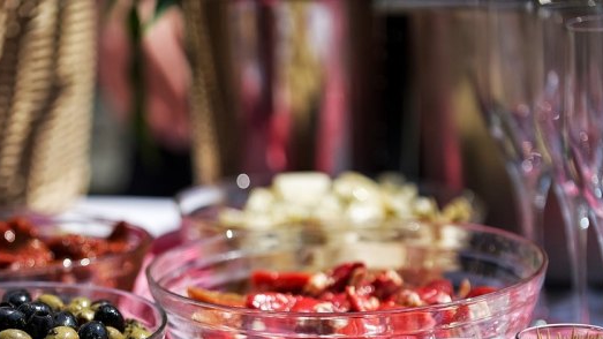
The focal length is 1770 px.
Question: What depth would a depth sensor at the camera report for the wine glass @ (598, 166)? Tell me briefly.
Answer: Depth: 1.011 meters.

